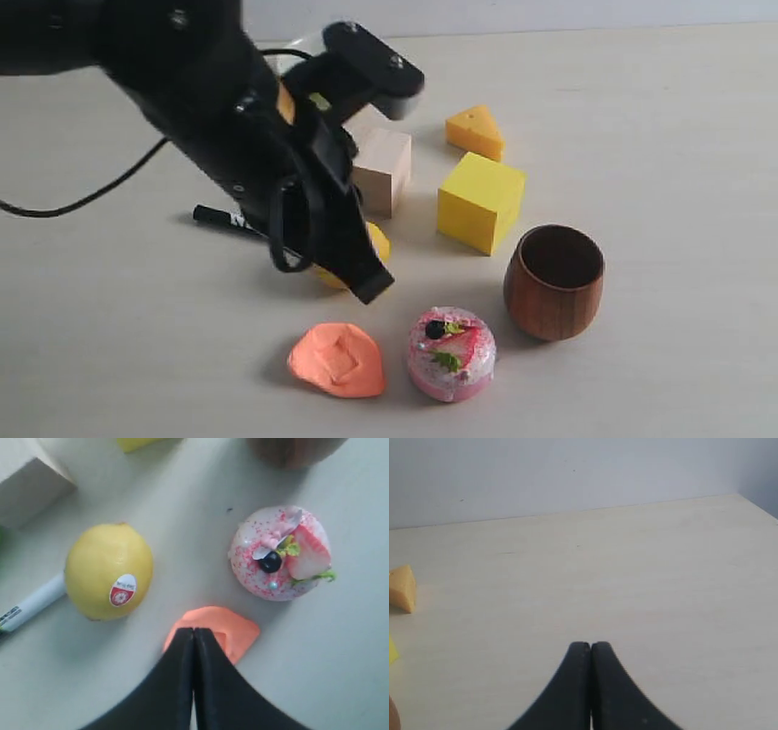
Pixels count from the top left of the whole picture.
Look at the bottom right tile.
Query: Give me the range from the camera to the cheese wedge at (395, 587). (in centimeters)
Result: 41.9 cm, roughly.
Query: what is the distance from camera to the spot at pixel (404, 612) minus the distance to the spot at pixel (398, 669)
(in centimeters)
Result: The spot at pixel (404, 612) sits 7.8 cm further back.
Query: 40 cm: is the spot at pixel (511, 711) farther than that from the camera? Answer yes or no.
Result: No
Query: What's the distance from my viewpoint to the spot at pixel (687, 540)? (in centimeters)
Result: Around 55.0 cm.
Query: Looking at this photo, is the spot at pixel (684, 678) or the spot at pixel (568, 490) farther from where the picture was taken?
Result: I'd go with the spot at pixel (568, 490).
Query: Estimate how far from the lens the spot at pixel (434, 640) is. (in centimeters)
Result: It's about 39.1 cm away.
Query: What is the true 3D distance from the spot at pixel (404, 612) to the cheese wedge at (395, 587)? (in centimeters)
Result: Somewhere around 3.4 cm.
